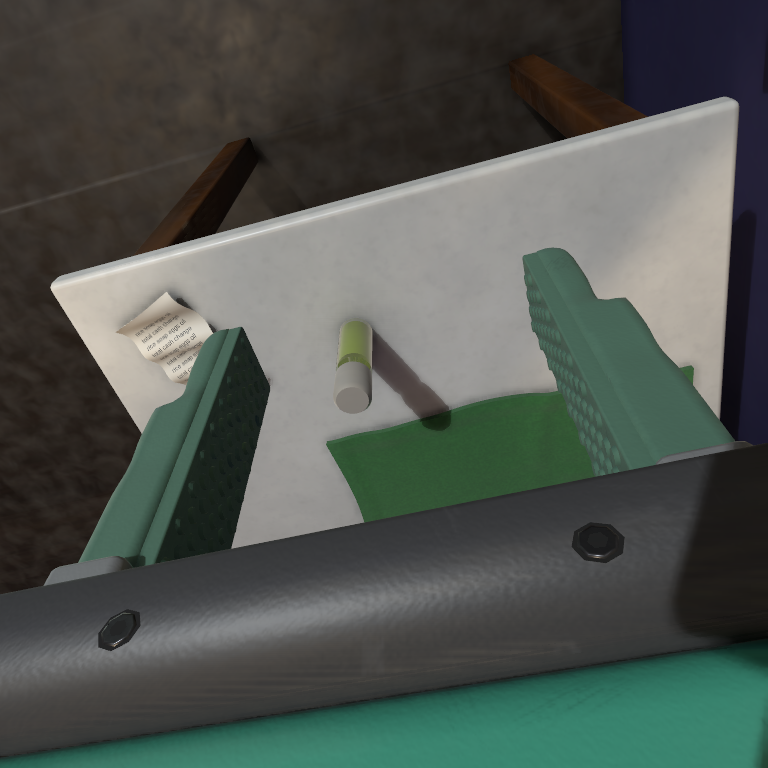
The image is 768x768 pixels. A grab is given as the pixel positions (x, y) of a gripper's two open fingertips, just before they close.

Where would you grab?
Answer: [[319, 370], [388, 374]]

